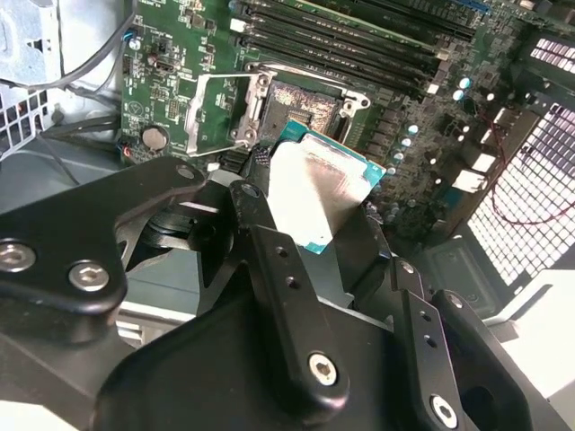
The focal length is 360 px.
Please determine whether the spot at pixel (303, 129) is closer to the camera than the spot at pixel (137, 152). (Y/N)
Y
distance camera the spot at pixel (101, 44)
Give it in inches. Answer in a sentence.
From the look of it, the spot at pixel (101, 44) is 10.9 in from the camera.
If you stretched a string from the spot at pixel (101, 44) straight to the spot at pixel (137, 152), how long would it be? Give it in inches. Answer in a sentence.
From the spot at pixel (101, 44) to the spot at pixel (137, 152) it is 3.5 in.
Estimate the camera's range to the spot at pixel (495, 244). Give it in inches. Answer in a sentence.
The distance from the camera to the spot at pixel (495, 244) is 10.6 in.
